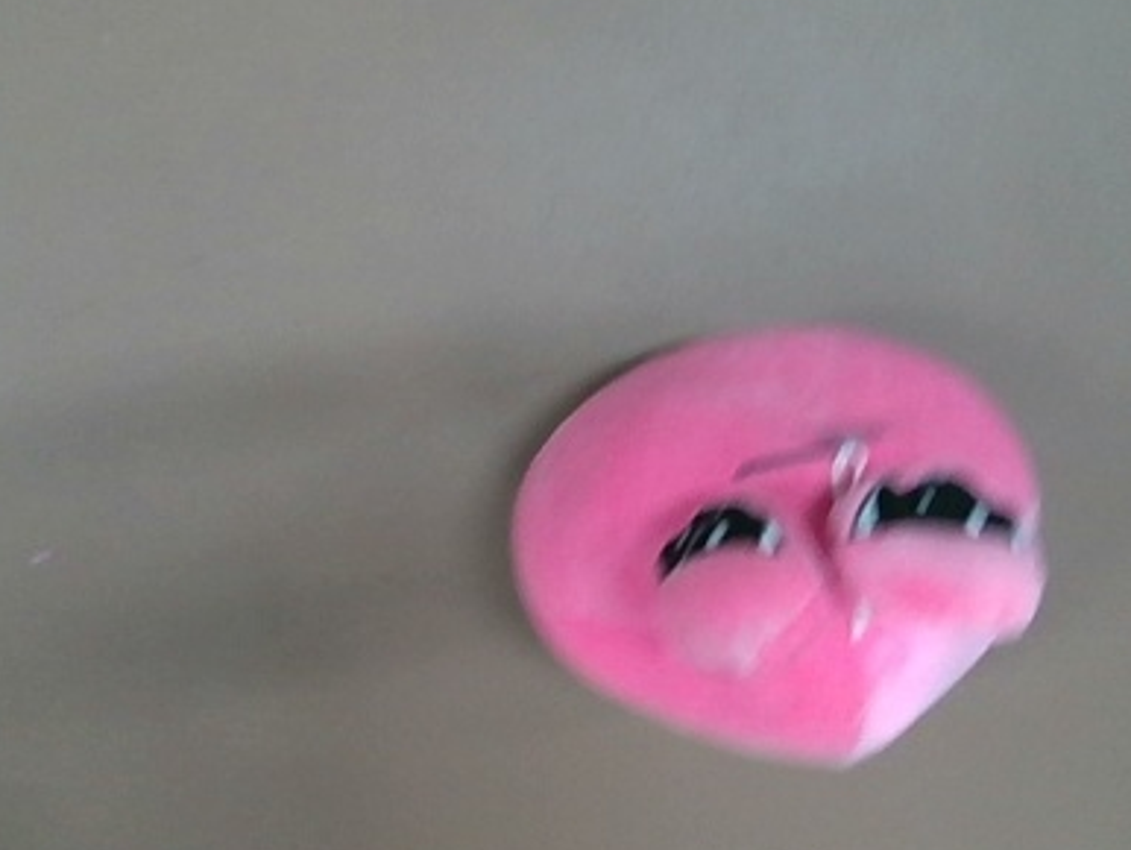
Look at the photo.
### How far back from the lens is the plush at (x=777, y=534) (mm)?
328

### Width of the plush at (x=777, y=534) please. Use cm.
17.5

